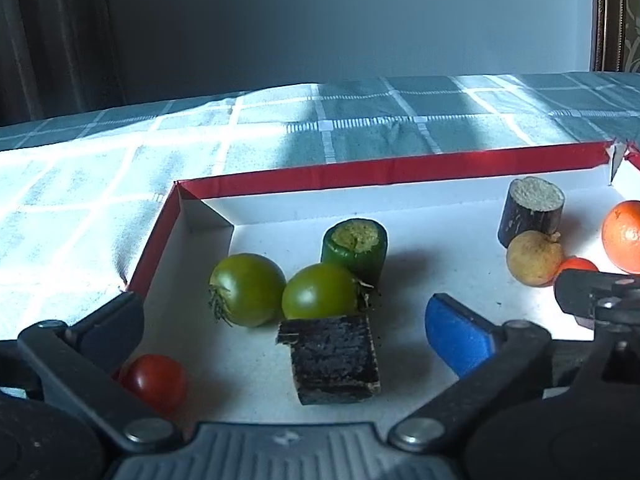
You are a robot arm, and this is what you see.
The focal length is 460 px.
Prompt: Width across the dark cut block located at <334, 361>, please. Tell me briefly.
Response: Approximately 29 millimeters.

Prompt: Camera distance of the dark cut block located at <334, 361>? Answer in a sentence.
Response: It's 152 millimeters away.

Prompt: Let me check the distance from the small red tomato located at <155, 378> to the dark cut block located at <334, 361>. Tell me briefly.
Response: approx 65 millimeters

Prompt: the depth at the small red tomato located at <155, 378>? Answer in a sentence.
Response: I'd estimate 154 millimeters.

